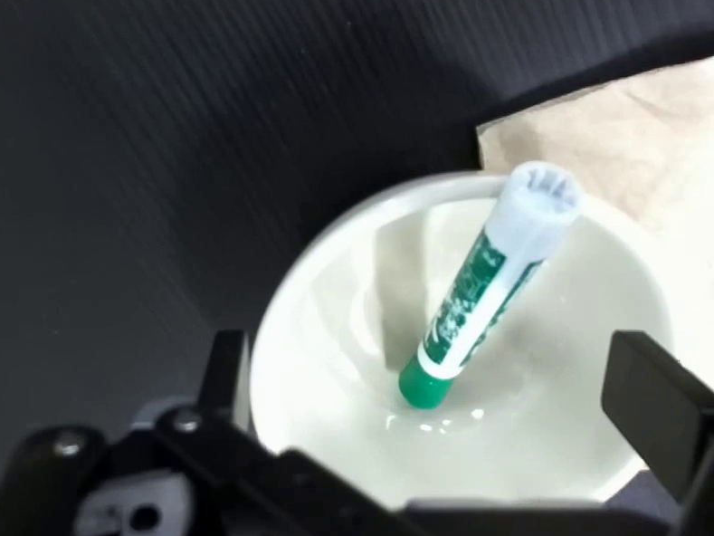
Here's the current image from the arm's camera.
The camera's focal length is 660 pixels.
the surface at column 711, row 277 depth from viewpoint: 26.5 centimetres.
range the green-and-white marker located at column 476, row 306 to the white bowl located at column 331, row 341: 6.6 centimetres.
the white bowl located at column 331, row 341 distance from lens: 23.7 centimetres.
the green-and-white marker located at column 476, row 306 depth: 18.8 centimetres.
